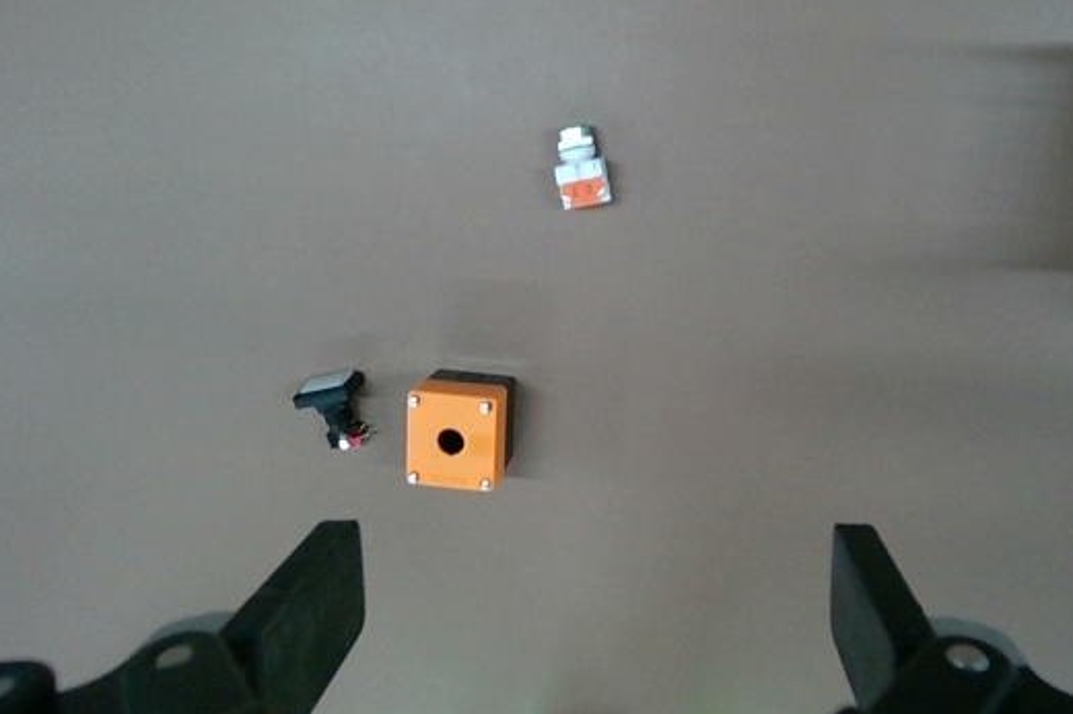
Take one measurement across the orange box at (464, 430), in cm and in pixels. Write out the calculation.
Real size ~ 8.2 cm
Endpoints: (406, 427), (511, 433)
Size in pixels = sqrt((511 - 406)**2 + (433 - 427)**2) = 105 px
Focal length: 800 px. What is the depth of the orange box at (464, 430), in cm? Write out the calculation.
Distance = focal length * real size / size in pixels = 800 * 8.2 / 105 = 62.5 cm
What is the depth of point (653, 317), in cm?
65.8
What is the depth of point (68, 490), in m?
0.728
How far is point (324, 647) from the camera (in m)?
0.135
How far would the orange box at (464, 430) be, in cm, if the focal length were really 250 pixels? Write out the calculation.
Distance = focal length * real size / size in pixels = 250 * 8.2 / 105 = 19.5 cm
